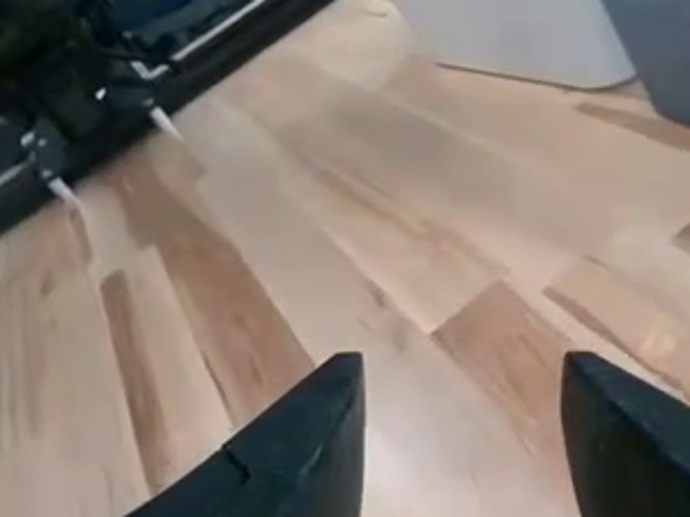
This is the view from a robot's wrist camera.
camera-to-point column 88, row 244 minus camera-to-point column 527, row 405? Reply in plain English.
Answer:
Subtracting the depth of point column 527, row 405 from that of point column 88, row 244 gives 310 mm.
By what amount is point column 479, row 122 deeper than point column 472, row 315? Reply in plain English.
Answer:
The distance from the camera to point column 479, row 122 exceeds that to point column 472, row 315 by 107 mm.
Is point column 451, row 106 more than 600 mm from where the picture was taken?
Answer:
no
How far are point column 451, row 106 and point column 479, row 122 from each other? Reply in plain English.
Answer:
Between point column 451, row 106 and point column 479, row 122, the distance is 38 mm.
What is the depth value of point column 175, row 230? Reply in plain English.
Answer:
The camera is separated from point column 175, row 230 by 505 mm.
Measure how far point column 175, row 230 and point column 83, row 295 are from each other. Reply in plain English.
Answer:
Measured in 3D, the distance from point column 175, row 230 to point column 83, row 295 is 72 mm.
